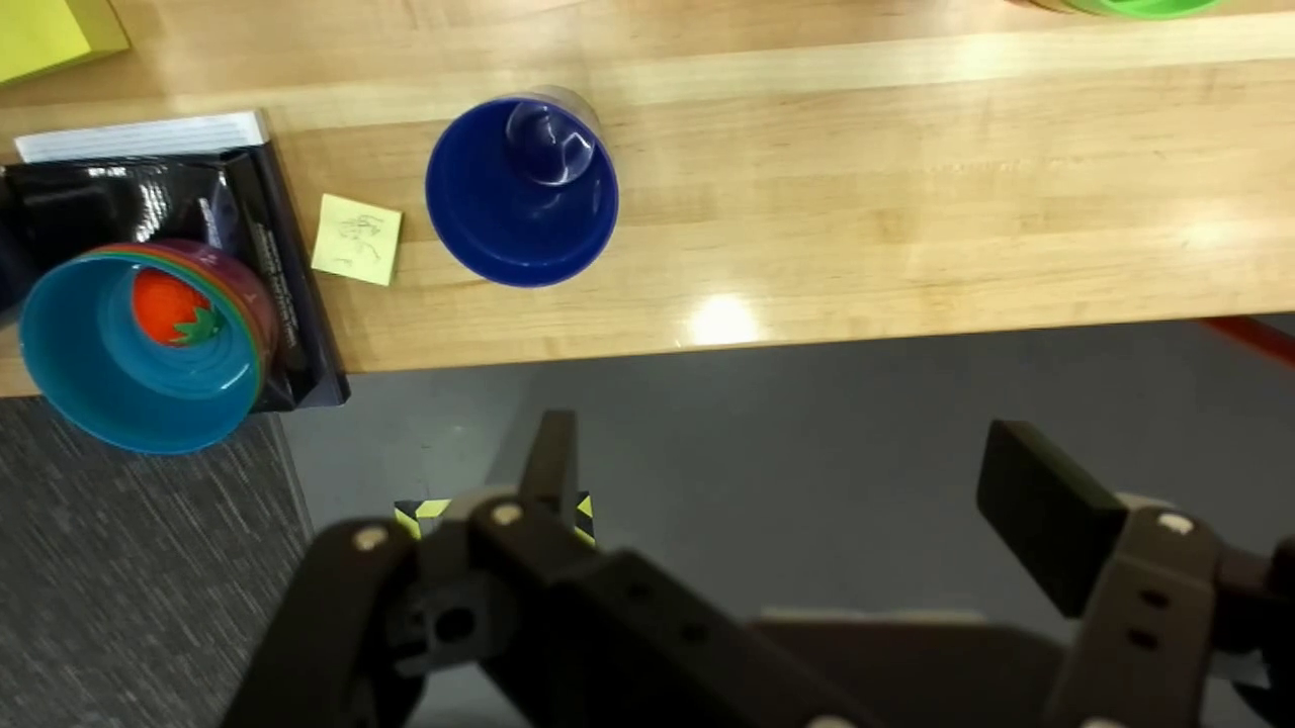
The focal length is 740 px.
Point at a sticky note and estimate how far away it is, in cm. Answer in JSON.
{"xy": [357, 239], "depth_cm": 49.3}
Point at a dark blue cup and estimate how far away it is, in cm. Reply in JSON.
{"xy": [521, 192], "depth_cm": 45.5}
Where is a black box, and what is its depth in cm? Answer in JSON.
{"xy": [101, 192], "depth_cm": 43.1}
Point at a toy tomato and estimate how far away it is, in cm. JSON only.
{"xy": [167, 309], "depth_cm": 39.4}
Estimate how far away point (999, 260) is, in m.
0.523
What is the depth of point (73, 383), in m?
0.421
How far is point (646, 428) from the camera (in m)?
1.710
